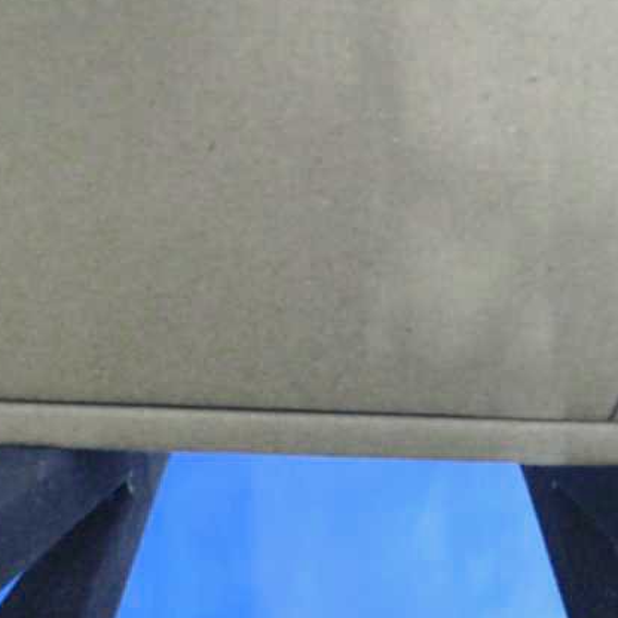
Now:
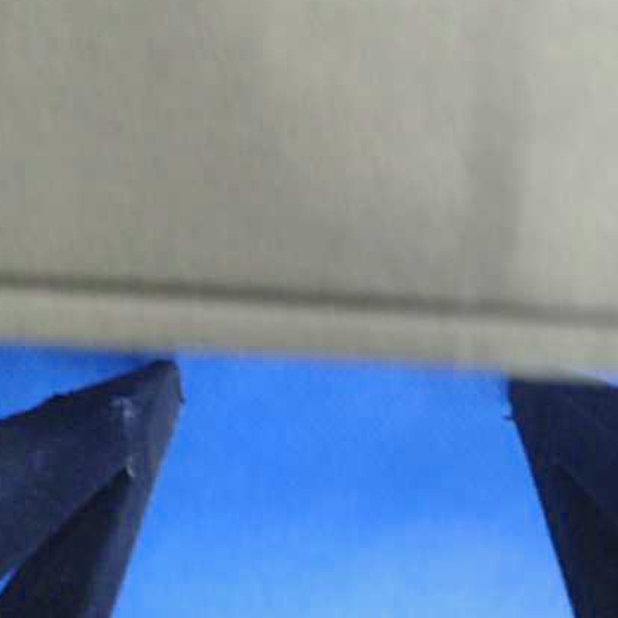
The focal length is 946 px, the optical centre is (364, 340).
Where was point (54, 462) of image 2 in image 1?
on the gripper
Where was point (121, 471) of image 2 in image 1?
on the gripper
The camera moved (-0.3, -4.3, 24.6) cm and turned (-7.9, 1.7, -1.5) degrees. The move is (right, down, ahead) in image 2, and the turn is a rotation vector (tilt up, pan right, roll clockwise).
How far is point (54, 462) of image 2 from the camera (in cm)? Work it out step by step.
Match in image 1: it moves with the camera, so can't triangulate
Depth ≈ 11.5 cm
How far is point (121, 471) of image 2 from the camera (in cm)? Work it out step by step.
Match in image 1: it moves with the camera, so can't triangulate
Depth ≈ 14.3 cm
